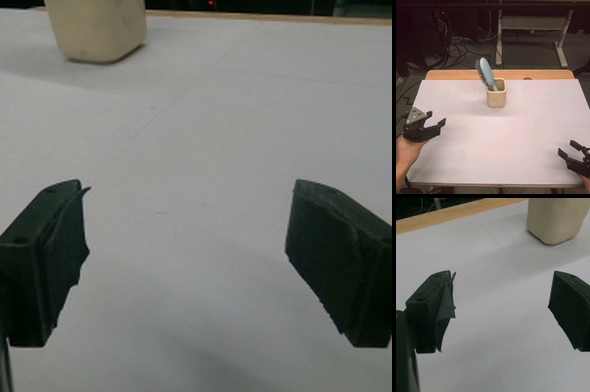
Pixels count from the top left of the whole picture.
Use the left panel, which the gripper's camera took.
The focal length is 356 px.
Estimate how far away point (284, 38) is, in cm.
36.5
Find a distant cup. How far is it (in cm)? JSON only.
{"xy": [95, 28], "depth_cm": 33.4}
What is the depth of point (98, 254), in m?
0.17
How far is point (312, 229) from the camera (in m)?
0.09
